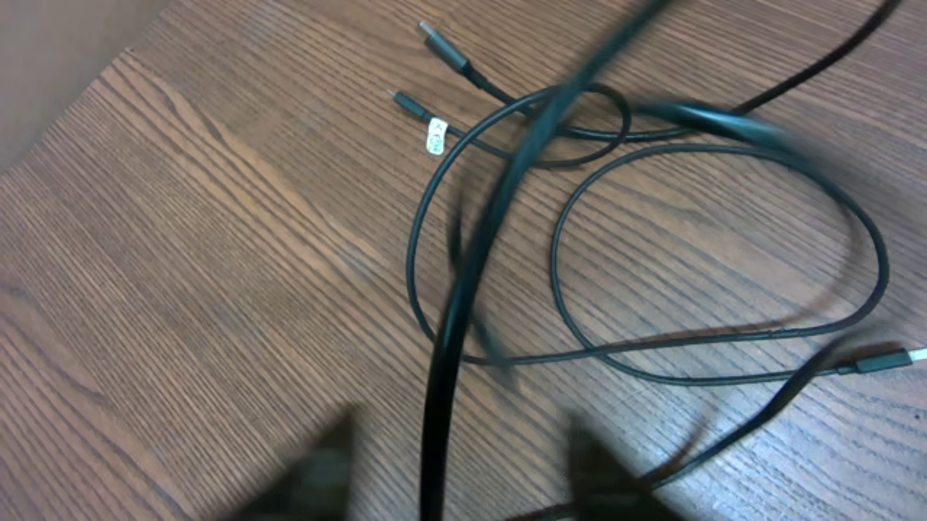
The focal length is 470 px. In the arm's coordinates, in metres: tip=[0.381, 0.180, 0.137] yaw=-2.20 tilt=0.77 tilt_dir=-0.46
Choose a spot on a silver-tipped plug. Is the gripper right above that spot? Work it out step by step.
Silver-tipped plug: pixel (884, 363)
Going straight down, the gripper lands at: (508, 416)
Error right in the image ~ 0.165 m
Error up in the image ~ 0.022 m
Image right, in the arm's axes = (cos(yaw), sin(yaw)) = (cos(-2.20), sin(-2.20)) = (-0.589, -0.808)
Image up, in the arm's axes = (-sin(yaw), cos(yaw)) = (0.808, -0.589)
Move = error right * image right + error up * image up = 0.165 * (-0.589, -0.808) + 0.022 * (0.808, -0.589) = (-0.079, -0.146) m
Target = tip + move = (0.381, 0.180) + (-0.079, -0.146) = (0.302, 0.034) m
Distance to move = sqrt((-0.079)**2 + (-0.146)**2) = 0.166 m
Lined up (within 0.02 m)? 0.166 >= 0.02, so no
